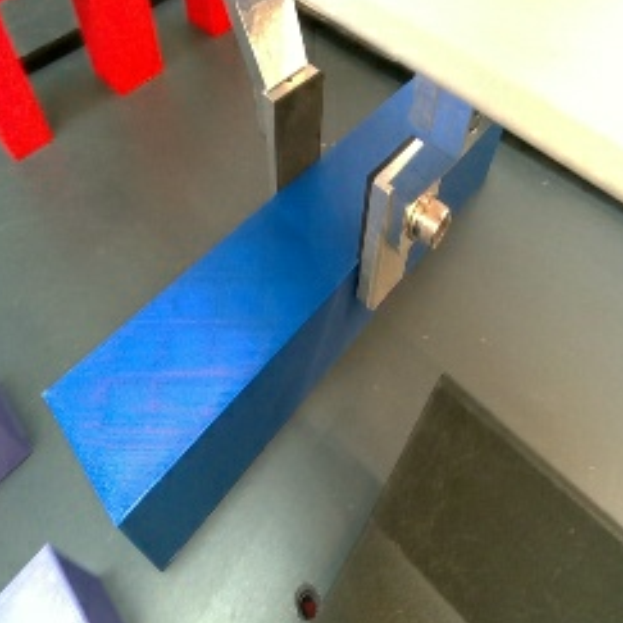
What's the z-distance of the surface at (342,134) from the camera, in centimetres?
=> ~22.2 centimetres.
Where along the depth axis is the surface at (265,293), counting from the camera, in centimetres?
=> ~14.1 centimetres.
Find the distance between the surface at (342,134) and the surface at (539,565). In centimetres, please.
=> ~17.7 centimetres.
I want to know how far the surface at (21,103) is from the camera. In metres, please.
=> ~0.197 metres.
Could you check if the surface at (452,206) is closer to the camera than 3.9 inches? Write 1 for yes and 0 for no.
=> 0
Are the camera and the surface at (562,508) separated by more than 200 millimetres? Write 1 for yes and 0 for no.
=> 0
